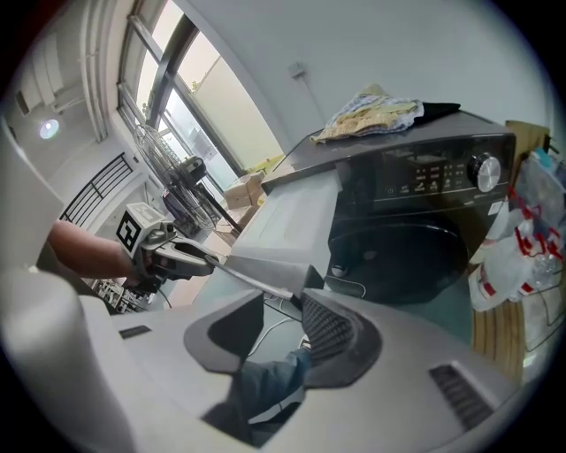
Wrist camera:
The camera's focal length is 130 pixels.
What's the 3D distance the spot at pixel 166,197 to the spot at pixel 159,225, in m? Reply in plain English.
Straight-line distance, the spot at pixel 166,197 to the spot at pixel 159,225: 3.382 m.
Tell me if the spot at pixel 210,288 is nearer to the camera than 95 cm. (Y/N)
N.
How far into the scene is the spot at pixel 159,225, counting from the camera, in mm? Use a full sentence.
The spot at pixel 159,225 appears at a camera distance of 205 mm.
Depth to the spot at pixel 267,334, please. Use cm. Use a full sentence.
The spot at pixel 267,334 lies at roughly 82.9 cm from the camera.
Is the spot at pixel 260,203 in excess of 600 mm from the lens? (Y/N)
Y.
